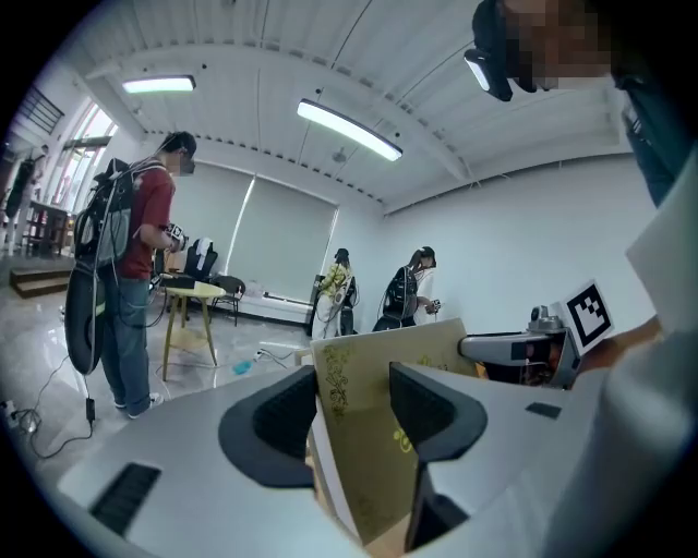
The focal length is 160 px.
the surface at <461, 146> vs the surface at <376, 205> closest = surface at <461, 146>
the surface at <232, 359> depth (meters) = 1.4
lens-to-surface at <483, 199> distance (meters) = 1.6
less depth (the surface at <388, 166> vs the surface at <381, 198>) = surface at <388, 166>
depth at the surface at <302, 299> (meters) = 3.2
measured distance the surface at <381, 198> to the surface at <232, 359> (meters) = 3.6
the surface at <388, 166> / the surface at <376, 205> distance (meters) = 1.2
